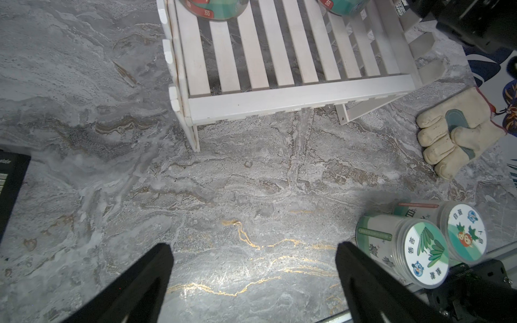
Question: How far must the jaws travel forward to reach the level of the leaf-printed lid at x=426, y=251?
Options: 50 mm | 102 mm | 24 mm
Answer: 102 mm

Question: Relative to the hand, does the leaf-printed lid at x=426, y=251 fall on the left or right?
Options: right | left
Answer: right

